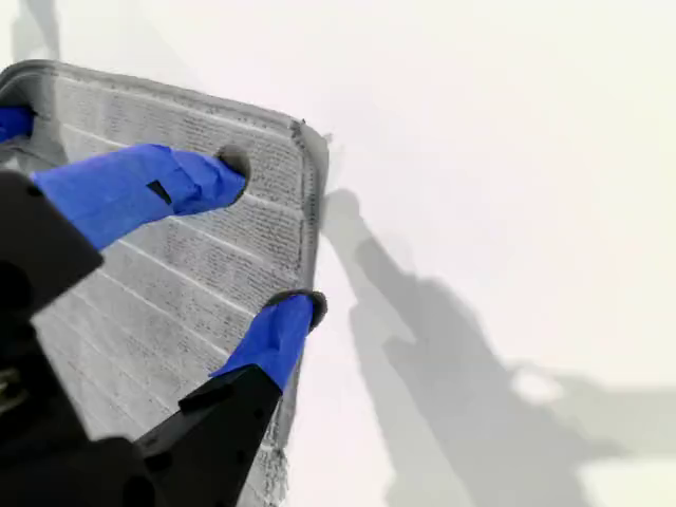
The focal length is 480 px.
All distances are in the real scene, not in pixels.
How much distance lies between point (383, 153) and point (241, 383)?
0.097 meters

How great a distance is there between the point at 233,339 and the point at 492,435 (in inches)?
4.84

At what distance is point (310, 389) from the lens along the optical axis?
0.653ft

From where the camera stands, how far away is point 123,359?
0.296 metres

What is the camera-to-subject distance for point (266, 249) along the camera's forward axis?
201mm

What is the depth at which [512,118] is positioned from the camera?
137mm

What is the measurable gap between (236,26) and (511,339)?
16.7cm

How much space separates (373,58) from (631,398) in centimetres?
12.9

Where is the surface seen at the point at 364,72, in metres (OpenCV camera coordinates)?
(0.008, -0.063, 0.167)

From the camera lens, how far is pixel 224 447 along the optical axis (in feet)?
0.289

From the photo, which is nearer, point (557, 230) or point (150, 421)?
point (557, 230)

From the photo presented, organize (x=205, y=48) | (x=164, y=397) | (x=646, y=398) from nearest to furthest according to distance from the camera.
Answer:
(x=646, y=398)
(x=205, y=48)
(x=164, y=397)

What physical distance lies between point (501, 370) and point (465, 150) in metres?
0.068

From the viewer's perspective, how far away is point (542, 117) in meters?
0.132

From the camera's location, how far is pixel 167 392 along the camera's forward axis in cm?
26.7

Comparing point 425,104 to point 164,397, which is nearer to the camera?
point 425,104

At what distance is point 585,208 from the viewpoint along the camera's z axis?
12.7cm

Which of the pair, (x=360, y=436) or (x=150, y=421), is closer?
(x=360, y=436)

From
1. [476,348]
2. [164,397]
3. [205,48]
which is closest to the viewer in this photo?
[476,348]

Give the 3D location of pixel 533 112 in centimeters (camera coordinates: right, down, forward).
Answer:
(5.3, -3.9, 13.3)

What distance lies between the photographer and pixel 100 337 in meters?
0.314

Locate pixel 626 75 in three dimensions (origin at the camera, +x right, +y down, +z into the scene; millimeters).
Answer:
(70, -44, 118)

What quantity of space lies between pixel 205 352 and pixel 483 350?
14.5 centimetres
